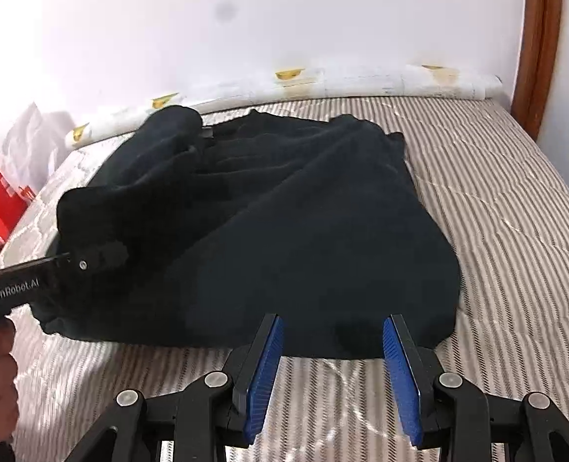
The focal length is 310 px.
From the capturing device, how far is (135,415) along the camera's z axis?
0.063m

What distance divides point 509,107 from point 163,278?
2.035ft

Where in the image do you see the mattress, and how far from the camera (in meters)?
[525,254], 0.207 meters

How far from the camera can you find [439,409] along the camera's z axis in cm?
6.4

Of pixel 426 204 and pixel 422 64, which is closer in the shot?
pixel 426 204

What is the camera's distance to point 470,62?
41.2 cm

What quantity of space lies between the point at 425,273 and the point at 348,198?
0.298 ft

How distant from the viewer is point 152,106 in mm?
523

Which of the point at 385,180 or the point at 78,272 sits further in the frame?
the point at 385,180

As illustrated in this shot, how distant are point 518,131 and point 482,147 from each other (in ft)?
0.336

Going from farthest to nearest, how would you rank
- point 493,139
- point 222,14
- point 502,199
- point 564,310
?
point 222,14, point 493,139, point 502,199, point 564,310

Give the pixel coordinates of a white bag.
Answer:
(30, 130)

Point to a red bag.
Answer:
(1, 209)

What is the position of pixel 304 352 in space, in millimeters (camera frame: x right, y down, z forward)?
(11, 78, 189)

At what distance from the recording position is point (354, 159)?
0.282m

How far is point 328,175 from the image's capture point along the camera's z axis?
27.2cm

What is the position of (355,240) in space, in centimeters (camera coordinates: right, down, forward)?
(5.3, 0.7, 22.7)

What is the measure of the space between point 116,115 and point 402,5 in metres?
0.575

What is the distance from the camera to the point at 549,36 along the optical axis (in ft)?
0.933

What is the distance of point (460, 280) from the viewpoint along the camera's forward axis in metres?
0.194

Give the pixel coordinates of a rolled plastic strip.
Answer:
[376,81]
